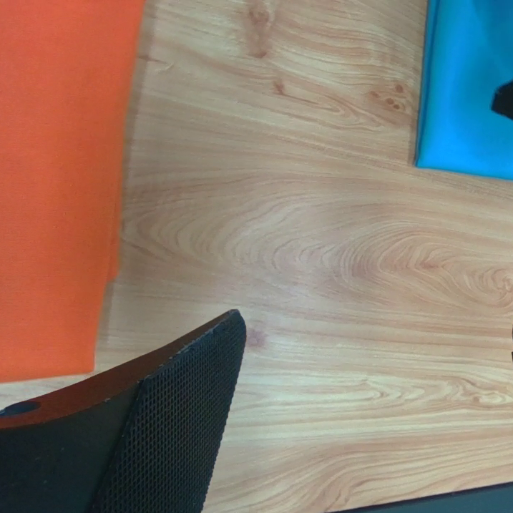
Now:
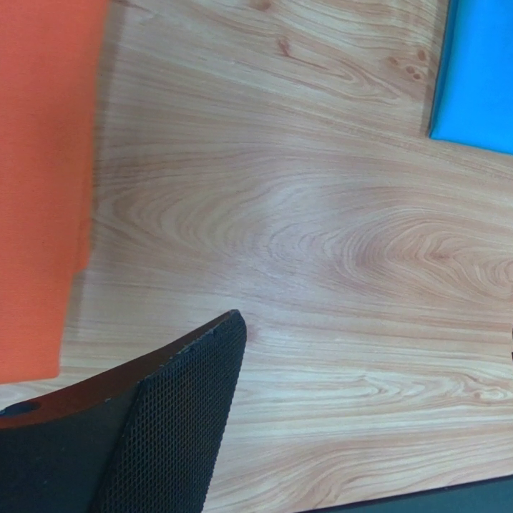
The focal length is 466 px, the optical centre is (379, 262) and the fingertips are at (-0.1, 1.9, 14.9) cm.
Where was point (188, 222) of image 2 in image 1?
[201, 239]
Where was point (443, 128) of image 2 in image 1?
[427, 157]
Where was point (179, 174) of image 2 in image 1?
[193, 198]
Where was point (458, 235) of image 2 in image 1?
[445, 245]
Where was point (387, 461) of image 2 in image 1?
[394, 464]
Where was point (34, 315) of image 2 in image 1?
[74, 316]
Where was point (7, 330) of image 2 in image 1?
[52, 330]
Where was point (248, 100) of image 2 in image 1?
[250, 133]
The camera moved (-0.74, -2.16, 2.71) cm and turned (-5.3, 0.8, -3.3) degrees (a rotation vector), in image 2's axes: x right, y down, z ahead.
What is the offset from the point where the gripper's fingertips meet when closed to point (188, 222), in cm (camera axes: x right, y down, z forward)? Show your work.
In image 1: (201, 239)
Lens distortion: small
With the camera's turn undone = (201, 239) rotated by (5.3, -0.8, 3.3) degrees = (195, 185)
Parallax in y = 185 - 222 = -37 px
Pixels from centre = 185 - 262 = -77 px
Depth = (focal length × move down - pixels from centre × move ahead) / parallax = (466 × (-2.16) - (-77) × 2.71) / (-37) = (-1006.56 - (-208.67)) / (-37) = -797.89 / (-37) = 21.6 cm
Right of the camera = (x - centre x) × depth / focal length = (188 - 379) × 21.6 / 466 = -8.9 cm
Down from the camera = (y - centre y) × depth / focal length = (222 - 262) × 21.6 / 466 = -1.9 cm
Offset = (right, down, depth) - fingertips = (-8.9, -1.9, 21.6) - (-0.1, 1.9, 14.9) = (-8.8, -3.8, 6.7) cm
Would the fingertips close on that exact spot? no
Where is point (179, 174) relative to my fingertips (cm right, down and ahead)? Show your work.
In image 1: (193, 198)
Lens distortion: small
With the camera's turn undone = (193, 198) rotated by (5.3, -0.8, 3.3) degrees = (187, 142)
Parallax in y = 142 - 174 = -32 px
Pixels from centre = 142 - 262 = -120 px
Depth = (focal length × move down - pixels from centre × move ahead) / parallax = (466 × (-2.16) - (-120) × 2.71) / (-32) = (-1006.56 - (-325.2)) / (-32) = -681.36 / (-32) = 21.3 cm
Right of the camera = (x - centre x) × depth / focal length = (179 - 379) × 21.3 / 466 = -9.1 cm
Down from the camera = (y - centre y) × depth / focal length = (174 - 262) × 21.3 / 466 = -4.0 cm
Offset = (right, down, depth) - fingertips = (-9.1, -4.0, 21.3) - (-0.1, 1.9, 14.9) = (-9.0, -5.9, 6.4) cm
Would the fingertips close on that exact spot? no
